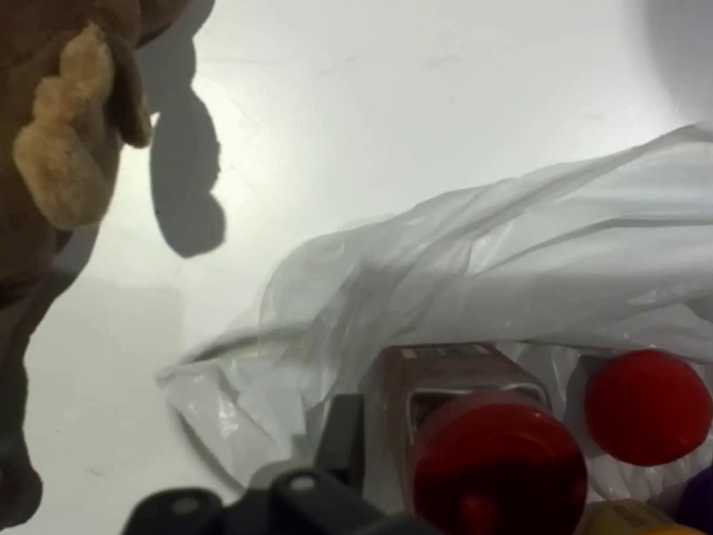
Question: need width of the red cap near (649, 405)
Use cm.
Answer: 4.4

